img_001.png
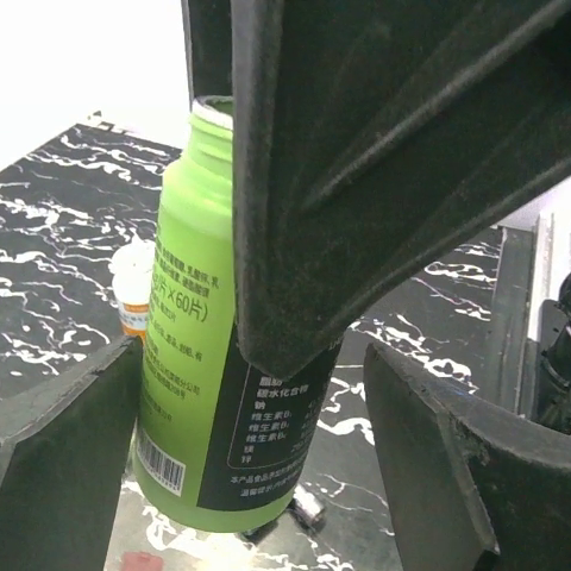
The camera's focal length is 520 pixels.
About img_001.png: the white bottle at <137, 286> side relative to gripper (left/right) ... left
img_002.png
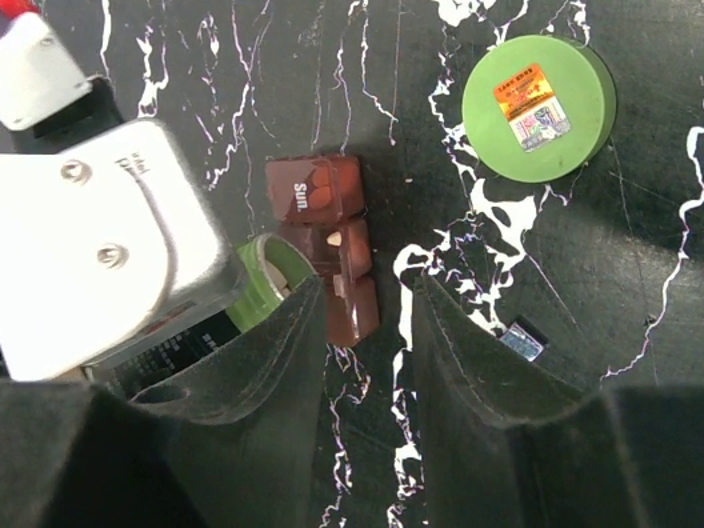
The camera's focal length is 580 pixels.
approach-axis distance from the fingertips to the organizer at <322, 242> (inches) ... 2.9
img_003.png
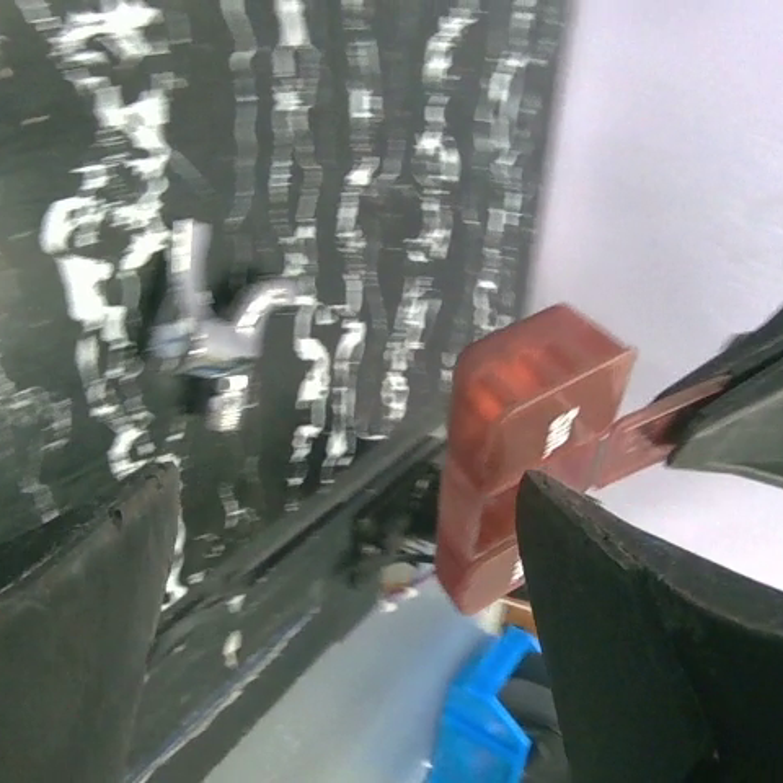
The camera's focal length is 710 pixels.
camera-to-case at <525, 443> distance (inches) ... 5.9
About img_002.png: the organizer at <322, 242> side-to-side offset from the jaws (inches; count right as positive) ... -0.8
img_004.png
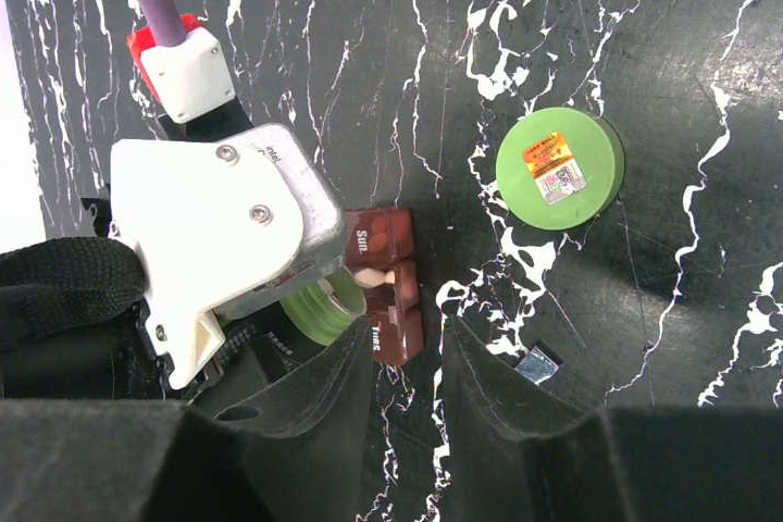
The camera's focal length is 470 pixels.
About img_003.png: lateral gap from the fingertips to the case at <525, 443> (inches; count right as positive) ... 1.5
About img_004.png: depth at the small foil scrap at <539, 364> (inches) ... 8.9
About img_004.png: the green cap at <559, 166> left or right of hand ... right
